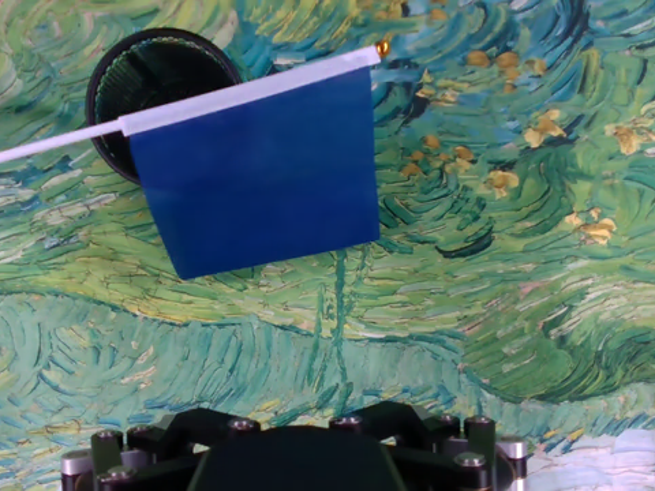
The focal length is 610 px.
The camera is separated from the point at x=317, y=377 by 43 centimeters.
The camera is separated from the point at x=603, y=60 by 45 centimeters.
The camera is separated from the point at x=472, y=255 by 44 centimeters.
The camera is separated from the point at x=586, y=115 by 45 centimeters.
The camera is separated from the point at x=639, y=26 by 45 centimeters.
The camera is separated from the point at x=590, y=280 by 45 centimeters.
